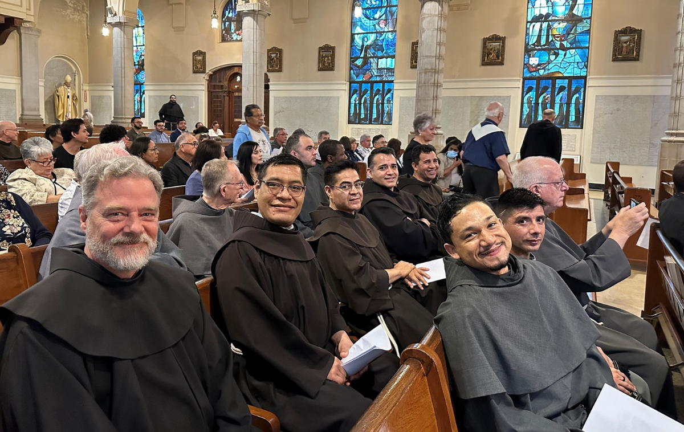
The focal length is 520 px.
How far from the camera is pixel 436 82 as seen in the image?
37.5 feet

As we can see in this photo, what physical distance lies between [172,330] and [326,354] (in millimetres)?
811

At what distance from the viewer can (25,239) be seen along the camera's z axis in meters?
3.36

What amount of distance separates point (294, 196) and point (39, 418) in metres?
1.48

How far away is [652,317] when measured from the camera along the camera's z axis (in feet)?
12.9

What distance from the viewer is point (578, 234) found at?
5523 mm

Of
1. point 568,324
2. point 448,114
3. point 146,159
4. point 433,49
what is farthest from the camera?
point 448,114

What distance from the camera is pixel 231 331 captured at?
218 cm

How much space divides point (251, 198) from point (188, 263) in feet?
6.05

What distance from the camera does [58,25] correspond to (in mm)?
19438

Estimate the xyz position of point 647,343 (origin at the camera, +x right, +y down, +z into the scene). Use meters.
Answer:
(1.77, 0.74, 3.04)

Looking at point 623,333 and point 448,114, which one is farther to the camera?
point 448,114

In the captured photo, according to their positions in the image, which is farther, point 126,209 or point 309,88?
point 309,88

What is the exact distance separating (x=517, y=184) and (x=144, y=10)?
61.2 ft

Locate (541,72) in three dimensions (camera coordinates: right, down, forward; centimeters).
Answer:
(514, -371, 1354)

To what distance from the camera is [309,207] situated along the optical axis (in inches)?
186

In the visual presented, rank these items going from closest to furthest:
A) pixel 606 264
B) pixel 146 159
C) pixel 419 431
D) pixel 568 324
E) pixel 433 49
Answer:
pixel 419 431 < pixel 568 324 < pixel 606 264 < pixel 146 159 < pixel 433 49

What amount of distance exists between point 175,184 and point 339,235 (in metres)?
3.34

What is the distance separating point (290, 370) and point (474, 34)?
1357cm

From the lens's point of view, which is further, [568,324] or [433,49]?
[433,49]

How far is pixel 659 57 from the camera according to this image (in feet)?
40.3

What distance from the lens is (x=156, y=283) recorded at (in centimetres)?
166

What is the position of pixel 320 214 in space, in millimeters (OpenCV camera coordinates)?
(-132, -9, 3240)
